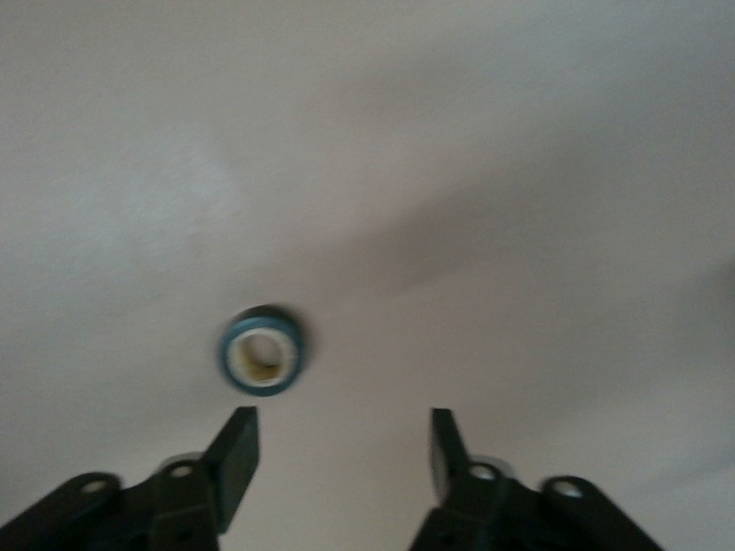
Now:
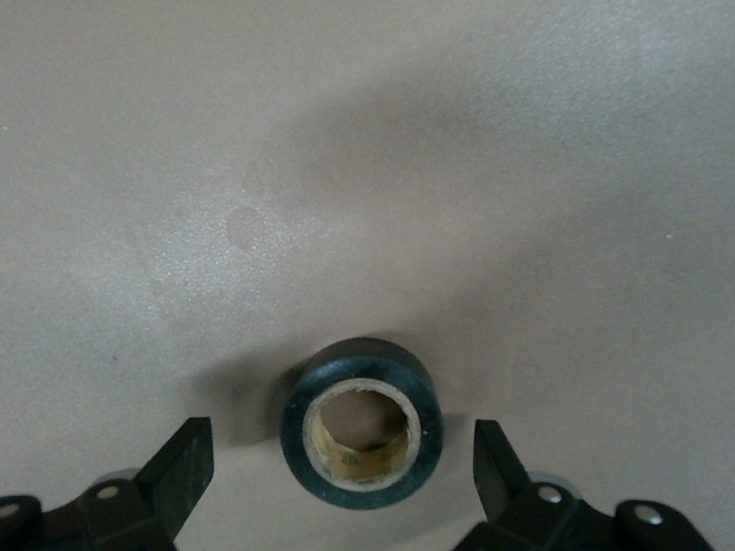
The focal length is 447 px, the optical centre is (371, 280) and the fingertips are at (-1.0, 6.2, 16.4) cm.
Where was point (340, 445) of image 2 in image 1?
[249, 363]
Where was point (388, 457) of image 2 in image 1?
[276, 369]
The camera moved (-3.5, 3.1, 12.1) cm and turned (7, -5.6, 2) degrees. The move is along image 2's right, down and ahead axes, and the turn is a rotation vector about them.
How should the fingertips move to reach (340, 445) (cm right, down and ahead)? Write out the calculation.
In image 1: (249, 363)
Lens distortion: small
Corrected for the turn = (249, 363) rotated by (-7, 5.6, -2) degrees = (296, 422)
Disparity in x = 296 - 340 = -44 px
Pixels from centre = 296 - 371 = -75 px
Depth = (focal length × move right - pixels from centre × move ahead) / disparity = (447 × (-3.5) - (-75) × 12.1) / (-44) = (-1564.5 - (-907.5)) / (-44) = -657 / (-44) = 14.9 cm
Right of the camera = (x - centre x) × depth / focal length = (340 - 371) × 14.9 / 447 = -1.0 cm
Down from the camera = (y - centre y) × depth / focal length = (445 - 280) × 14.9 / 447 = 5.5 cm
From the fingertips = (right, down, depth) - fingertips = (-1.0, 5.5, 14.9) - (-1.0, 6.2, 16.4) = (0.0, -0.7, -1.5) cm
Between the fingers? yes
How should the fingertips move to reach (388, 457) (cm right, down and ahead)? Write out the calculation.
In image 1: (276, 369)
Lens distortion: small
Corrected for the turn = (276, 369) rotated by (-7, 5.6, -2) degrees = (323, 428)
Disparity in x = 323 - 388 = -65 px
Pixels from centre = 323 - 371 = -48 px
Depth = (focal length × move right - pixels from centre × move ahead) / disparity = (447 × (-3.5) - (-48) × 12.1) / (-65) = (-1564.5 - (-580.8)) / (-65) = -983.7 / (-65) = 15.1 cm
Right of the camera = (x - centre x) × depth / focal length = (388 - 371) × 15.1 / 447 = 0.6 cm
Down from the camera = (y - centre y) × depth / focal length = (457 - 280) × 15.1 / 447 = 6.0 cm
From the fingertips = (right, down, depth) - fingertips = (0.6, 6.0, 15.1) - (-1.0, 6.2, 16.4) = (1.6, -0.2, -1.3) cm
Between the fingers? yes
